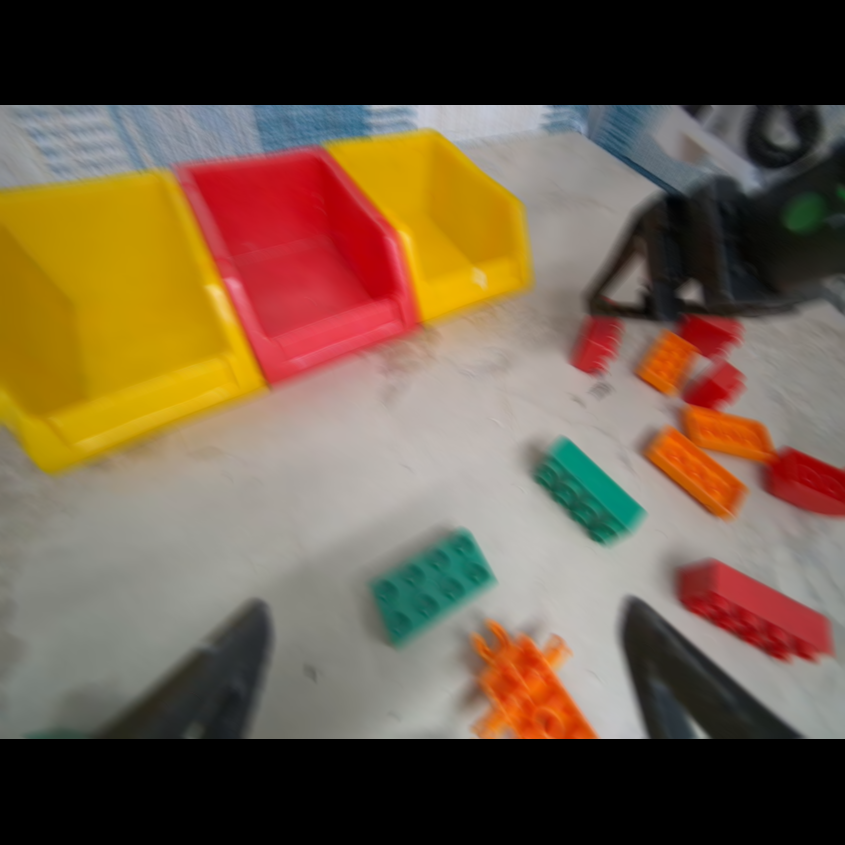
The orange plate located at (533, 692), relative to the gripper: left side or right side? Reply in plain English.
Right for the orange plate located at (533, 692).
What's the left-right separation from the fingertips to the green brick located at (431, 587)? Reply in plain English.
That's 0.5 cm left.
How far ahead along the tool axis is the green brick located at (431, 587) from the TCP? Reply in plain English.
Around 7.2 cm forward.
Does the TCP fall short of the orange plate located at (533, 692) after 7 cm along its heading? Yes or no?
No
